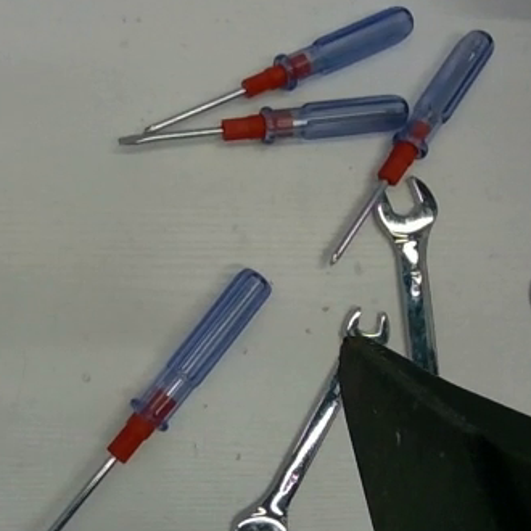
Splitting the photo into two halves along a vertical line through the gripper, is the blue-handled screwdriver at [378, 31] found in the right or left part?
right
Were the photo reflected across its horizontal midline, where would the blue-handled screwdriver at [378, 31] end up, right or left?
right
